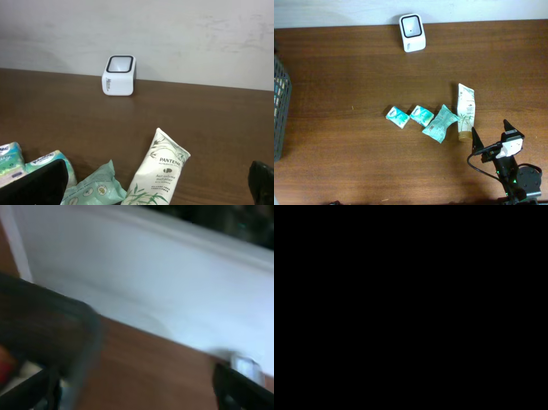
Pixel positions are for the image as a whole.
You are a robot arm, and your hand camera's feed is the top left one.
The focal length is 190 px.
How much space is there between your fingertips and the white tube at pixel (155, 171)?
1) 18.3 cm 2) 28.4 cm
1

